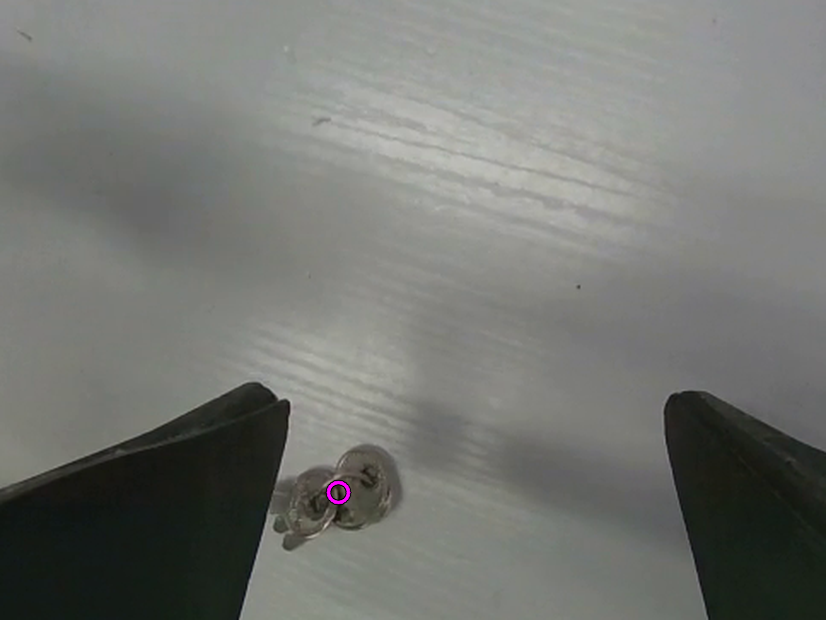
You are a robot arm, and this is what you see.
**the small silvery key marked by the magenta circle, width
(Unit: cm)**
2

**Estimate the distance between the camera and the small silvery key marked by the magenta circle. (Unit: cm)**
20

